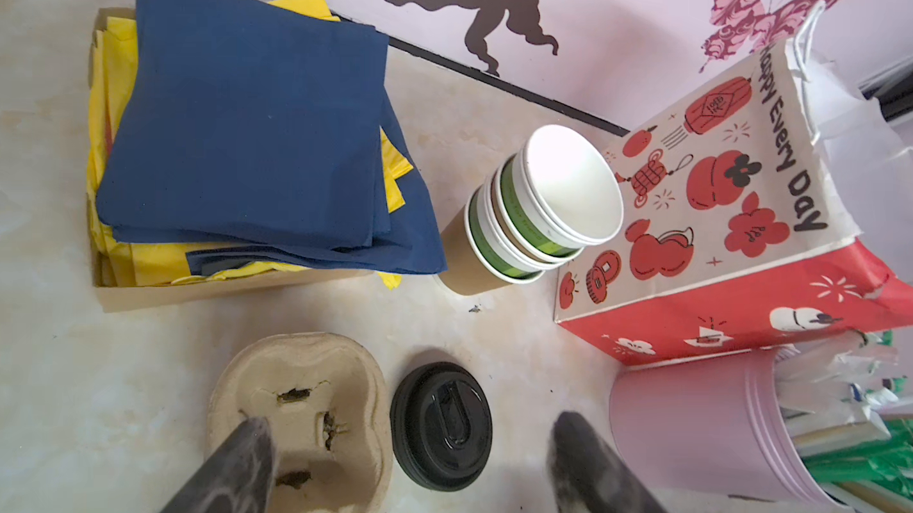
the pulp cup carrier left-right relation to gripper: left
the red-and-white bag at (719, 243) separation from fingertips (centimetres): 34.4
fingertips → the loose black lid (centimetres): 27.0
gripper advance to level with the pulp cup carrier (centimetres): 14.6
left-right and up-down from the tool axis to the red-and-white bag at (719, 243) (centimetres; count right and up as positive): 24.6, -9.3
